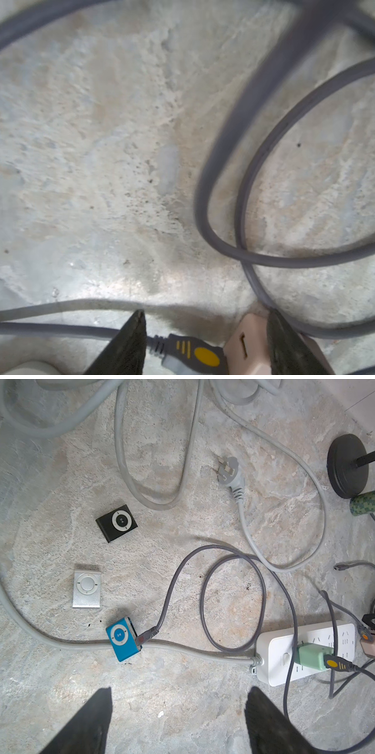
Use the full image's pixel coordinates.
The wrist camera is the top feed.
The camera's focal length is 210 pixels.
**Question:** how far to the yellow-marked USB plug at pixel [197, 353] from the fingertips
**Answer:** 0.8 inches

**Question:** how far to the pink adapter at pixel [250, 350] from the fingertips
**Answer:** 1.0 inches

